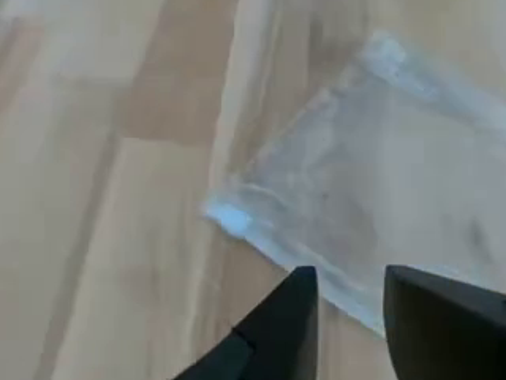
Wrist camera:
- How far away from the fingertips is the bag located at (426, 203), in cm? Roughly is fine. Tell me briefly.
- It's 15 cm.
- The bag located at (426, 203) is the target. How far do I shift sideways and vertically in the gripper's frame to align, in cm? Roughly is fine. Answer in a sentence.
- It's 5 cm right and 3 cm down in the gripper's frame.
